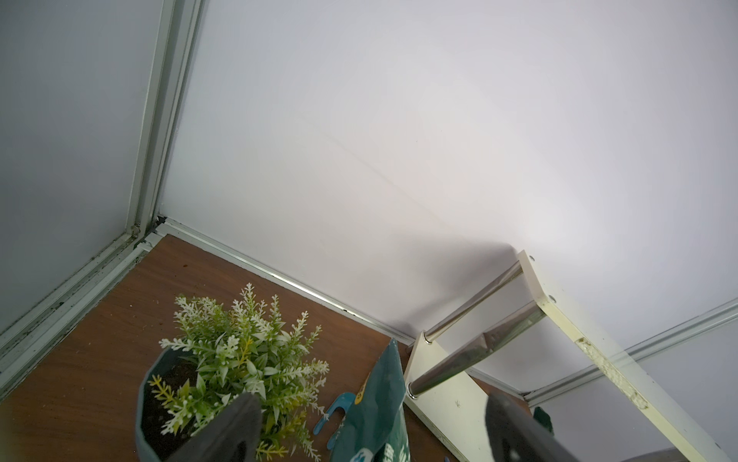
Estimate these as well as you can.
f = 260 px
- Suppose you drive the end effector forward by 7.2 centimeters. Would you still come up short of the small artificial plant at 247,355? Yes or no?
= yes
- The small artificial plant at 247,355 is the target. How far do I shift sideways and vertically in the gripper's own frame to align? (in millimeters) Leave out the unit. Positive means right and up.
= -103, -89
